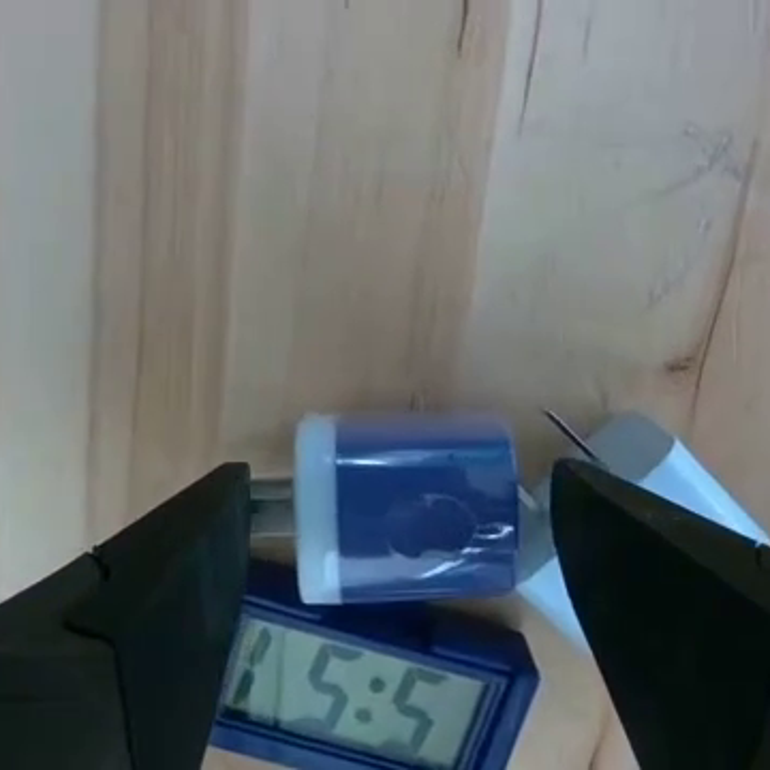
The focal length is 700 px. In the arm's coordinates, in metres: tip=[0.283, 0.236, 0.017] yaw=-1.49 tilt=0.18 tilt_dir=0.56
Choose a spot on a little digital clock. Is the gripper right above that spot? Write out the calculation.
Little digital clock: at (353, 685)
Where the gripper would land: (416, 496)
Error right in the picture ≈ -0.010 m
Error up in the picture ≈ -0.041 m
Picture right, in the arm's axes = (cos(yaw), sin(yaw)) = (cos(-1.49), sin(-1.49)) = (0.081, -0.997)
Picture up, in the arm's axes = (-sin(yaw), cos(yaw)) = (0.997, 0.081)
Move = error right · picture right + error up · picture up = -0.010 · (0.081, -0.997) + (-0.041) · (0.997, 0.081) = (-0.042, 0.007) m
Goal = tip + move = (0.283, 0.236) + (-0.042, 0.007) = (0.241, 0.243) m
Distance to move = √((-0.042)² + 0.007²) = 0.043 m
Lined up (within 0.02 m)? 0.043 ≥ 0.02, so no
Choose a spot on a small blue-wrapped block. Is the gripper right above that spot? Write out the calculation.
Small blue-wrapped block: at (407, 514)
Where the gripper would land: (416, 496)
Error right in the picture ≈ -0.001 m
Error up in the picture ≈ -0.002 m
Picture right, in the arm's axes = (cos(yaw), sin(yaw)) = (cos(-1.49), sin(-1.49)) = (0.081, -0.997)
Picture up, in the arm's axes = (-sin(yaw), cos(yaw)) = (0.997, 0.081)
Move = error right · picture right + error up · picture up = -0.001 · (0.081, -0.997) + (-0.002) · (0.997, 0.081) = (-0.002, 0.001) m
Goal = tip + move = (0.283, 0.236) + (-0.002, 0.001) = (0.281, 0.237) m
Distance to move = √((-0.002)² + 0.001²) = 0.002 m
Lined up (within 0.02 m)? 0.002 < 0.02, so yes
